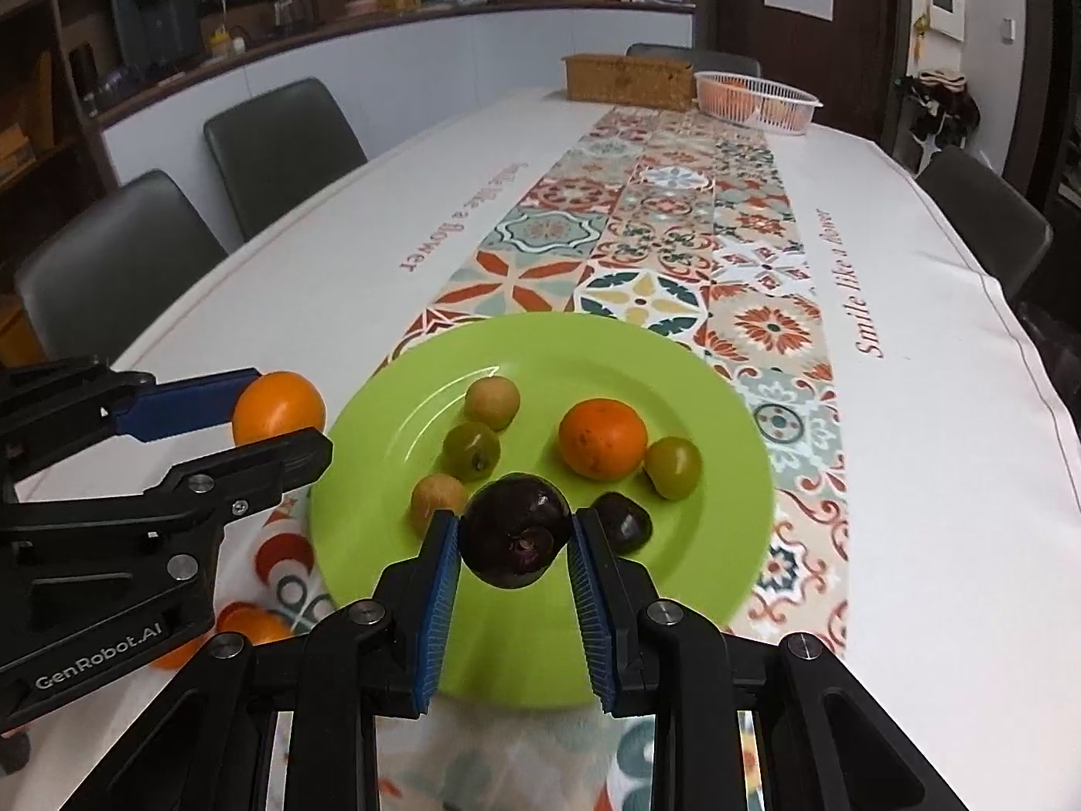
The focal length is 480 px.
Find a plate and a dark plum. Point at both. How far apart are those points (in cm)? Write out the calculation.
Plate: at (513, 645), depth ≈ 16.4 cm
Dark plum: at (517, 523), depth ≈ 10.7 cm
Gap in the image plane ≈ 6.6 cm
Depth gap = 16.4 - 10.7 = 5.7 cm
Straight-line distance = √(gap in the image plane² + depth gap²) = √(6.6² + 5.7²) = 8.7 cm
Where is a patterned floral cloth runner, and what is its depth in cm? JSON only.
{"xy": [663, 223], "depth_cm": 41.4}
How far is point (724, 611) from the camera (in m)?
0.156
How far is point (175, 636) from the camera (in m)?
0.068
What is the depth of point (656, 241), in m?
0.390
